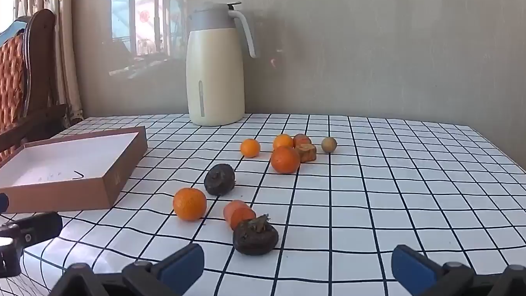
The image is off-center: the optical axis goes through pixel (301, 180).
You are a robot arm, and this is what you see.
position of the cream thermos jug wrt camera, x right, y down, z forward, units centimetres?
(-17.8, -23.7, 56.4)
